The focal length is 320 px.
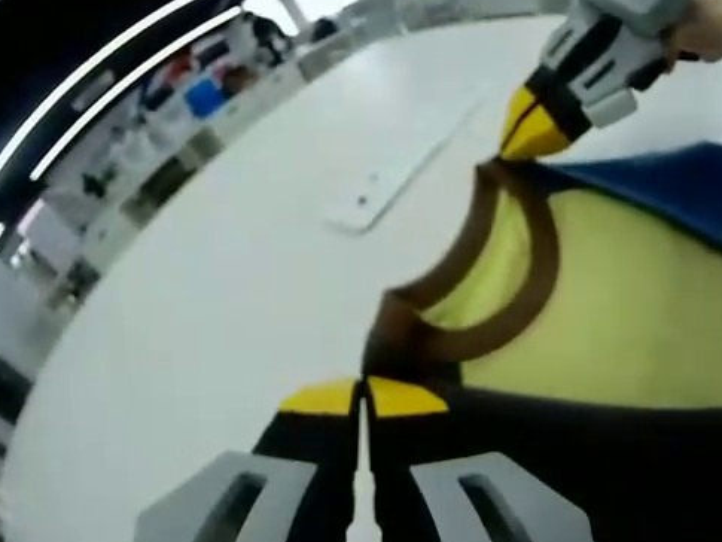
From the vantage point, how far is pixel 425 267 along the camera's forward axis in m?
0.202

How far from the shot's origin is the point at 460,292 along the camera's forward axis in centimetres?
16.5

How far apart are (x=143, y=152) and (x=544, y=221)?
2.147 meters

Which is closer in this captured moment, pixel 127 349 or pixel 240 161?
pixel 127 349

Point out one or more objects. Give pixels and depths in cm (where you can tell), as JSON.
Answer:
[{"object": "white tabletop", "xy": [229, 300], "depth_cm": 27.3}, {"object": "garment", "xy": [646, 331]}]

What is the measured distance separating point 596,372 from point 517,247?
0.086 m

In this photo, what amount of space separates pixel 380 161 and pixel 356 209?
2.89 inches

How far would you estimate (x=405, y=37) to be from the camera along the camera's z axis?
73.8 cm

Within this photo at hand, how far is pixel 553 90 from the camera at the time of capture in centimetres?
14.2

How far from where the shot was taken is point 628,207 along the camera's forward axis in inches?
5.74

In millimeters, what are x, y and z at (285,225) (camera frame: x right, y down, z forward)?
(-77, -45, 312)

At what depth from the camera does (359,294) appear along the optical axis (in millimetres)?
212

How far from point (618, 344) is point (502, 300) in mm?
68

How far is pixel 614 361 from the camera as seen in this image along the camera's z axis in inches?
4.25

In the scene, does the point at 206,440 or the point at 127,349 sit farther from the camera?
the point at 127,349

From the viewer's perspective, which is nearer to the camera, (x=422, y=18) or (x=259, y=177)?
(x=259, y=177)

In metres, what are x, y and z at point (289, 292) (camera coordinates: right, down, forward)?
(-0.056, 0.017, 0.243)

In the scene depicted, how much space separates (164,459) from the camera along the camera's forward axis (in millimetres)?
182
